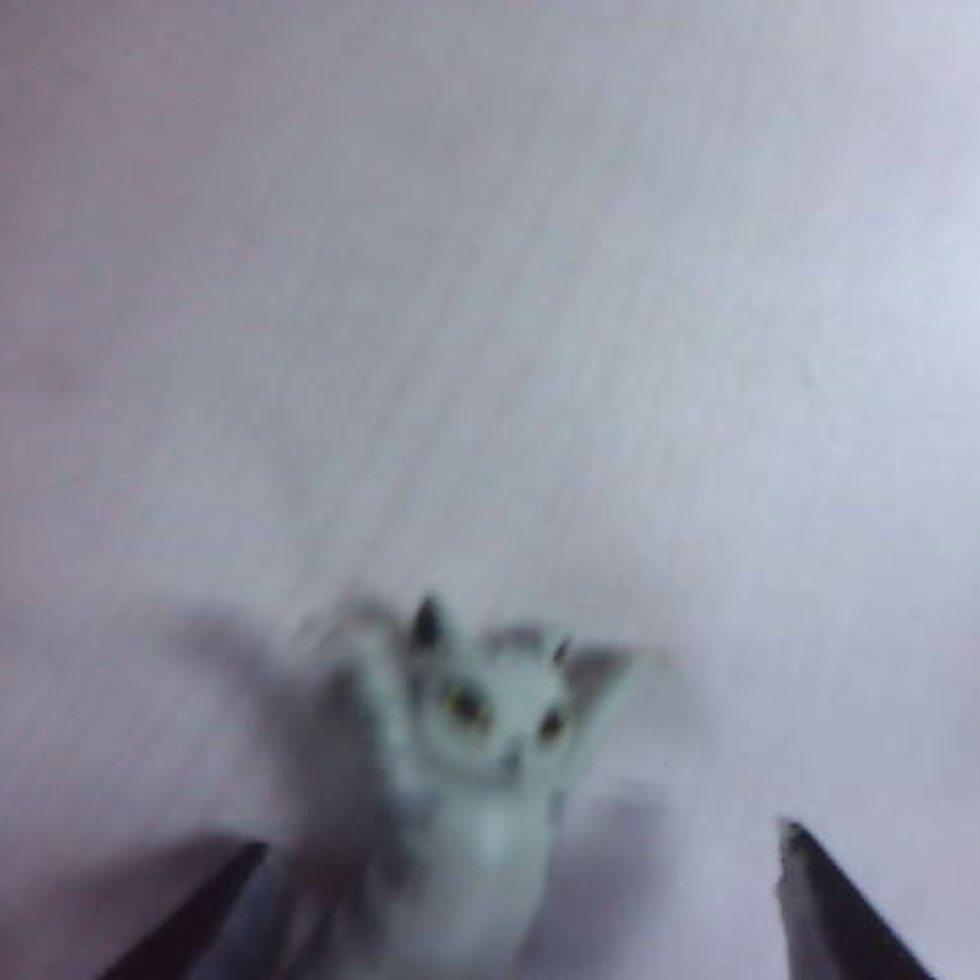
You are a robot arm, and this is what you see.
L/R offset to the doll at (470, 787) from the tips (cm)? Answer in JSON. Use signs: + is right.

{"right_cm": -0.7}

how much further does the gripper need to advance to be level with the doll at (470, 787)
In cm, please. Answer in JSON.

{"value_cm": 0.7}

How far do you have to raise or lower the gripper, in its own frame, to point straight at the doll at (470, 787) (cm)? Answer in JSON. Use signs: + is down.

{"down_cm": -0.4}

